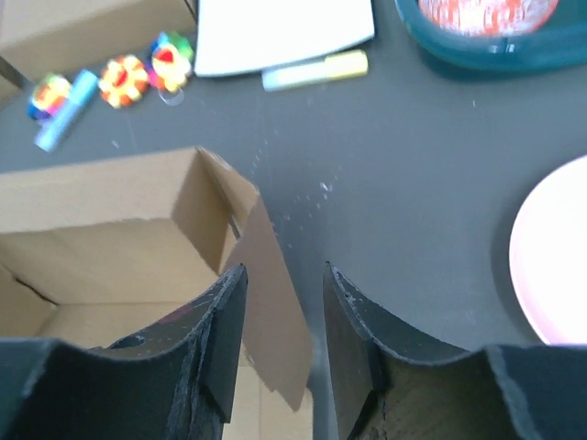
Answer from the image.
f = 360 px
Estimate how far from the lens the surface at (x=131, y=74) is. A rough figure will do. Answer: About 45 centimeters.
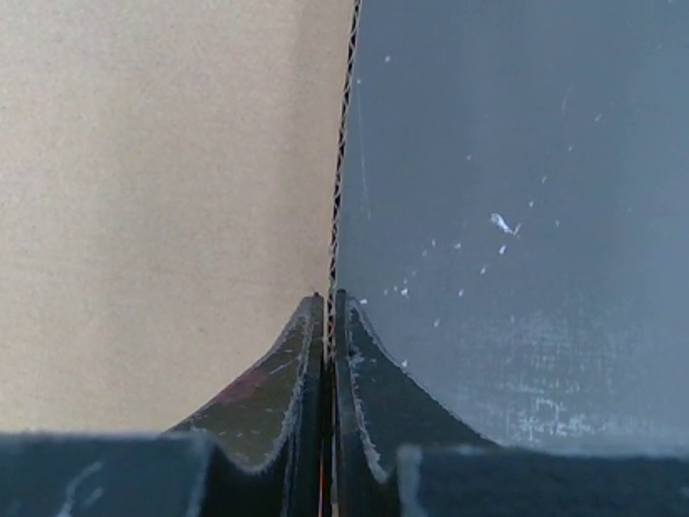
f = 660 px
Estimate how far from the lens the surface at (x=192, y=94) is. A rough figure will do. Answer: About 25 centimeters.
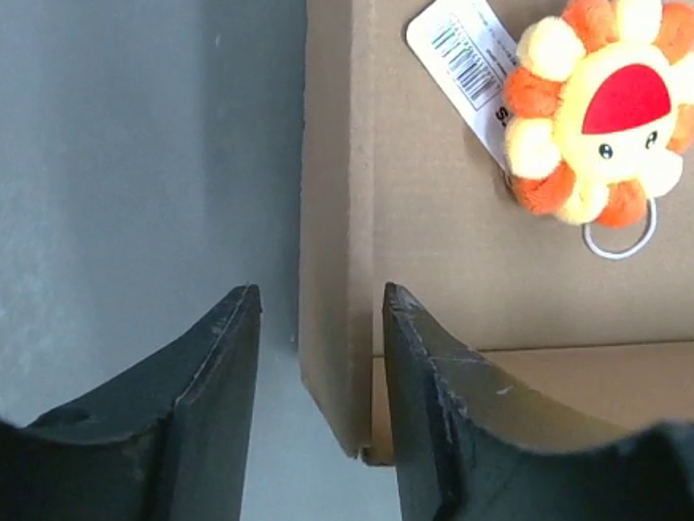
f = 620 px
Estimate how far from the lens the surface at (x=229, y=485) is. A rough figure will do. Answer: About 11 centimeters.
